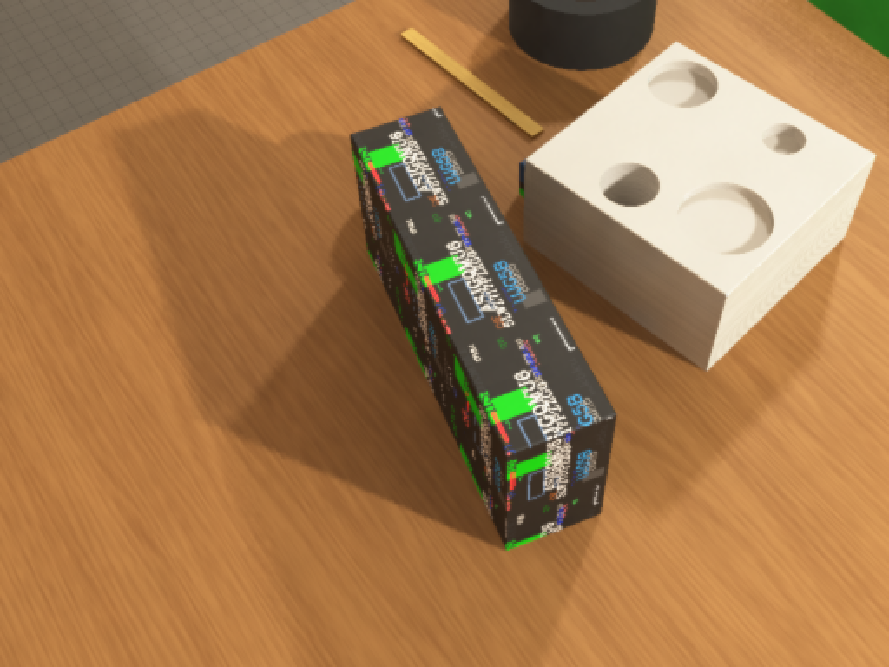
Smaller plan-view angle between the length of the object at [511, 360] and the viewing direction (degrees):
18
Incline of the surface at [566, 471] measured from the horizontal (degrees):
90
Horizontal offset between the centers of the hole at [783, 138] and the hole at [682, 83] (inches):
3
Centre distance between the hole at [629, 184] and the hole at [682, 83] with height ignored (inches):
3
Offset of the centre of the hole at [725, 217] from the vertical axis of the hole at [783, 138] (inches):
3
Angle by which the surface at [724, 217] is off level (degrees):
0
